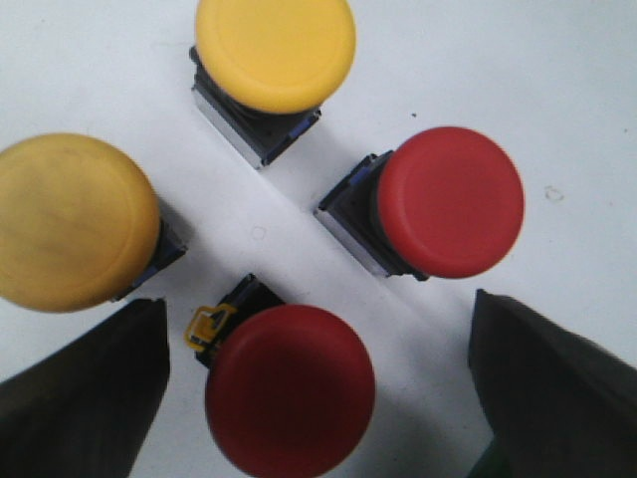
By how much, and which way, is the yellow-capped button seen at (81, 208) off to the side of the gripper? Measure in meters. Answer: 0.049 meters to the left
